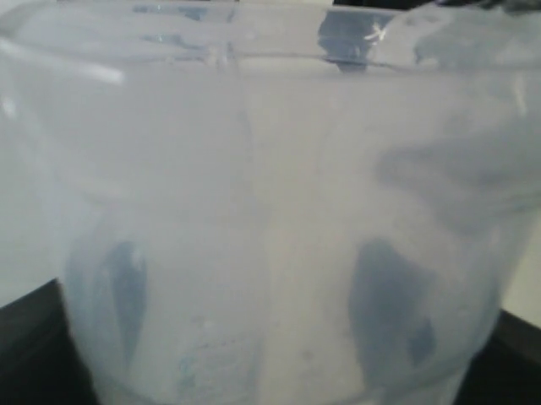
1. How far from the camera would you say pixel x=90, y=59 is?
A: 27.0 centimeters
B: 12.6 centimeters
A
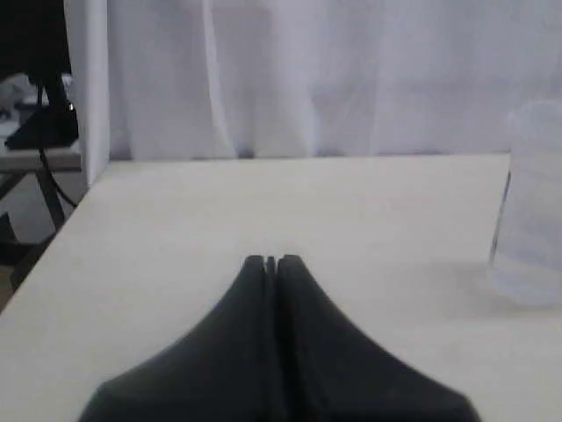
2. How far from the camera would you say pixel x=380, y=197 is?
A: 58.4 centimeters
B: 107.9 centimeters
A
